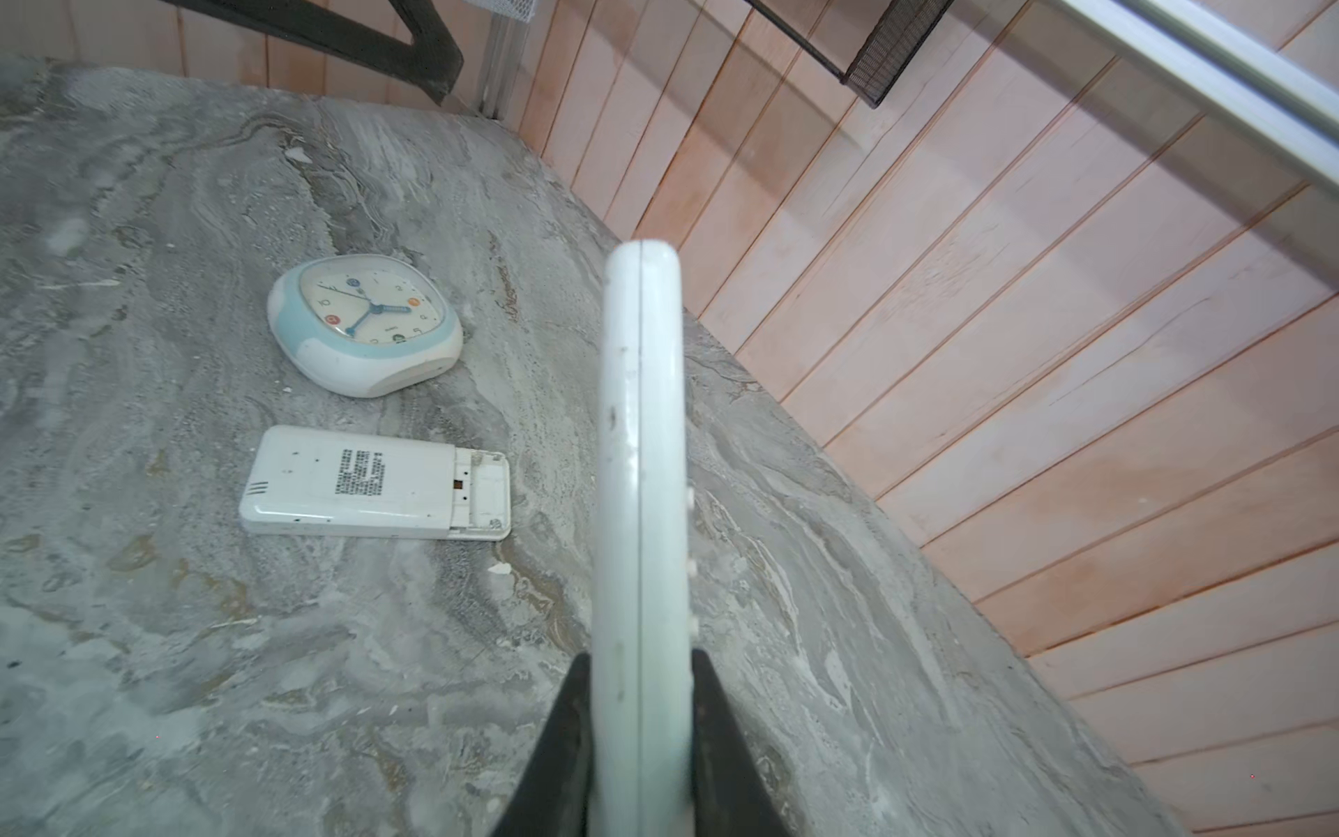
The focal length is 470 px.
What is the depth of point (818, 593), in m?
0.382
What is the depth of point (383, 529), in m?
0.245
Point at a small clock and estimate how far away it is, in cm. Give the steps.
Location: (365, 323)
Opposite edges: (340, 256), (389, 392)
Size in pixels = √((389 − 340)² + (392 − 256)²) = 145 px
True size ≈ 9.6 cm
Depth = focal length × true size ÷ size in pixels = 470 × 9.6 ÷ 145 = 31.1 cm
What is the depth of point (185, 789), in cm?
16.9
